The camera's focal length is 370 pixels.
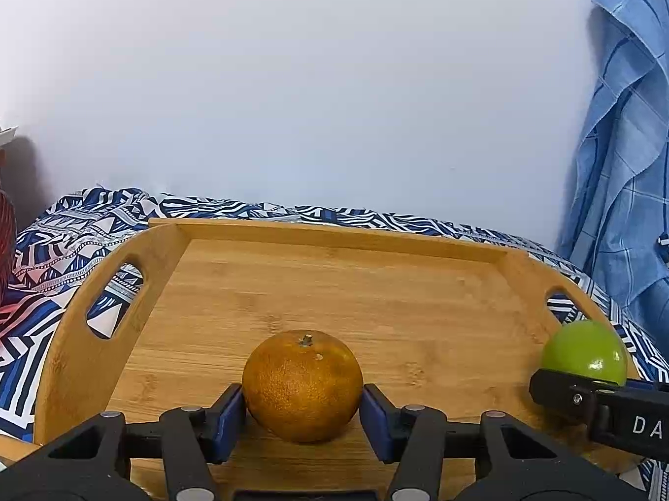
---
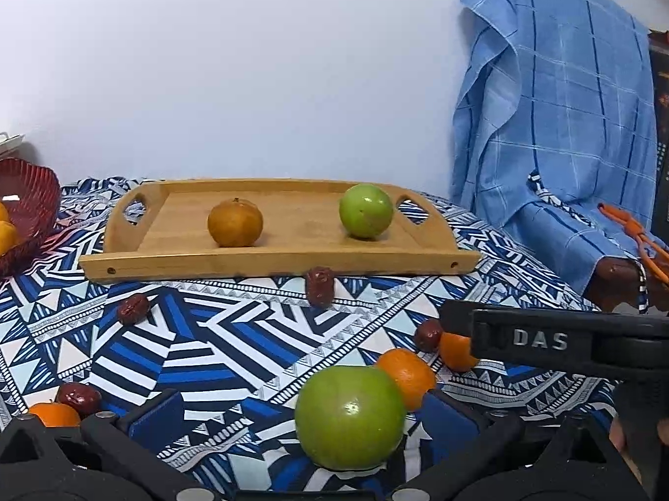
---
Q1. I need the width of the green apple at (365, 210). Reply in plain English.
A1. It's about 5.8 centimeters across.

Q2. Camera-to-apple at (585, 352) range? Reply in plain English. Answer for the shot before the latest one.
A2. It's roughly 15.1 centimeters from the lens.

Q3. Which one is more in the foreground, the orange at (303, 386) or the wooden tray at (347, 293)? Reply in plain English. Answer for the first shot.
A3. The orange, it seems.

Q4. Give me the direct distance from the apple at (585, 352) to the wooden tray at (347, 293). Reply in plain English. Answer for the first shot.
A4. Roughly 17.0 centimeters.

